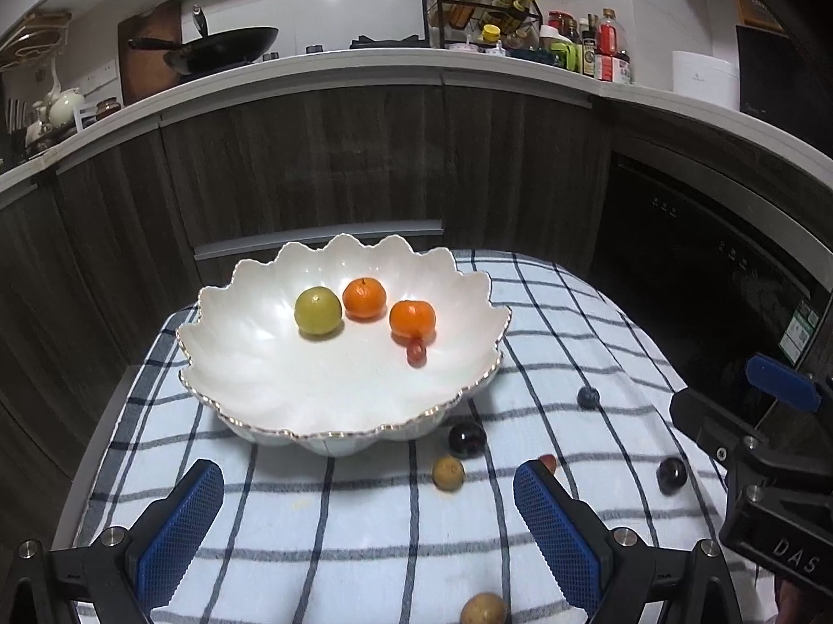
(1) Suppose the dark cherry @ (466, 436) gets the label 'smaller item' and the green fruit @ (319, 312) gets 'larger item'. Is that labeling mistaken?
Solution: no
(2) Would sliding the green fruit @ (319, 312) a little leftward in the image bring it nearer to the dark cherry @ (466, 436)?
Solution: no
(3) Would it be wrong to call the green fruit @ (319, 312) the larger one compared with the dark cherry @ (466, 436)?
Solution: no
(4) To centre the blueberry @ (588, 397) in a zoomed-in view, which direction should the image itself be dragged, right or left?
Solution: left
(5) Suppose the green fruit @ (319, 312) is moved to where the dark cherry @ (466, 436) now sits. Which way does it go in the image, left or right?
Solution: right
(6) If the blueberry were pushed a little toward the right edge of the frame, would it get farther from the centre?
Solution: yes
